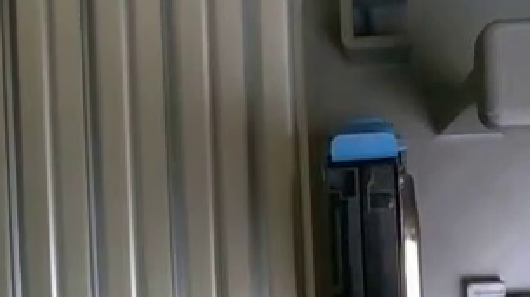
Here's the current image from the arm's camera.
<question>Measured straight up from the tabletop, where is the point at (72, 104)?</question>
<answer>The point at (72, 104) is 0.000 meters above the tabletop.</answer>
